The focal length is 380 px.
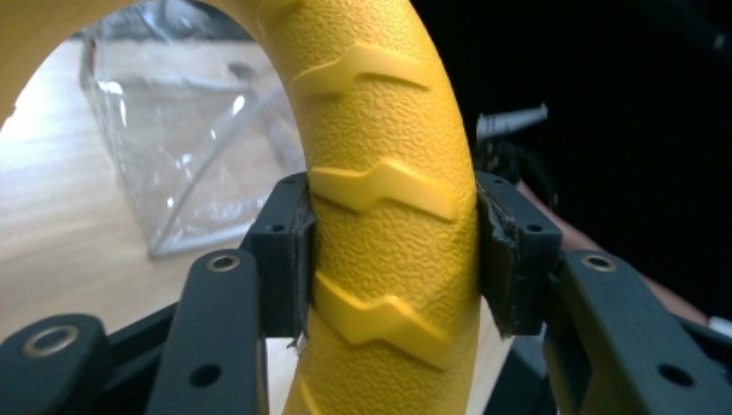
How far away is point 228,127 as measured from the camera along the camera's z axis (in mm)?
449

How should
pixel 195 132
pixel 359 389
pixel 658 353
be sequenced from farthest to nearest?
pixel 195 132 > pixel 359 389 > pixel 658 353

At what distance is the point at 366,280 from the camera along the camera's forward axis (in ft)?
0.268

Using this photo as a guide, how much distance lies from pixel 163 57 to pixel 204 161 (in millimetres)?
200

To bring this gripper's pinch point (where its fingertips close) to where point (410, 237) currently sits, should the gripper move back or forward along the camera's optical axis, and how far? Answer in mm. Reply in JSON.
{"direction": "back", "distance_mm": 25}

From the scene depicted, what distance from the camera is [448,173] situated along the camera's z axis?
0.087 m

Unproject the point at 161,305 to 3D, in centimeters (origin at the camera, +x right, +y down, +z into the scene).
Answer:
(-15.0, 7.1, 27.2)

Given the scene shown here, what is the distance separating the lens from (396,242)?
82 millimetres

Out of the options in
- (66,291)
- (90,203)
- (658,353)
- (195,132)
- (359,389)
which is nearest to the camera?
(658,353)

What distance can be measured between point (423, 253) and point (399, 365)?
0.96 inches

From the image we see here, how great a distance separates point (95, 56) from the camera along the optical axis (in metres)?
0.431

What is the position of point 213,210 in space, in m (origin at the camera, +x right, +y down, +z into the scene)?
(-0.144, 0.002, 0.352)

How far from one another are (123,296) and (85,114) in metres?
0.211

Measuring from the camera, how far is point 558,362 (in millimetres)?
73

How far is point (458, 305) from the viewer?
84 mm

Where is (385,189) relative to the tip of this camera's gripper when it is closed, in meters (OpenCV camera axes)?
(0.000, 0.001, -0.025)

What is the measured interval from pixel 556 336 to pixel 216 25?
2.275 ft

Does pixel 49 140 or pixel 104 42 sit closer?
pixel 49 140

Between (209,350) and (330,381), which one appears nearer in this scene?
(209,350)

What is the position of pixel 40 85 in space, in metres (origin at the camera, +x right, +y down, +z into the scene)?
(-0.321, -0.120, 0.367)

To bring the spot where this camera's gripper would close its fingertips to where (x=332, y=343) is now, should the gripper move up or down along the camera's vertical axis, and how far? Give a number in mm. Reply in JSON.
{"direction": "down", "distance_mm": 35}

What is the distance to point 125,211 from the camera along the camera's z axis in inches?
12.24

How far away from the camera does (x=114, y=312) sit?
255mm

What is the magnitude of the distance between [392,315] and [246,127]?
0.432 m

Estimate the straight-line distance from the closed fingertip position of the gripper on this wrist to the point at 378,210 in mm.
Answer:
25

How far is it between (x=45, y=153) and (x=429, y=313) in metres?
0.378

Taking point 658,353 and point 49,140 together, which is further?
point 49,140
